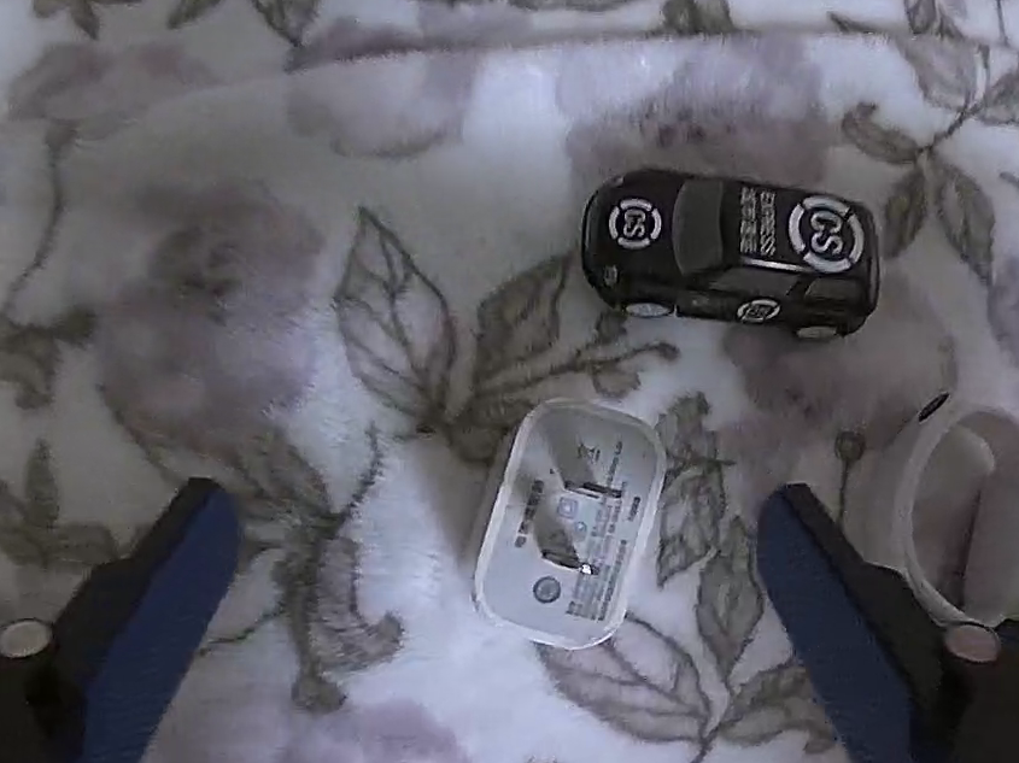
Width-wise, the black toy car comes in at 3.2 cm.
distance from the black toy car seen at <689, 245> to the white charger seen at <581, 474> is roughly 6.0 cm
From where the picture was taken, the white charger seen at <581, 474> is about 12.3 cm away.
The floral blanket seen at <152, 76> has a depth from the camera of 18.2 cm.
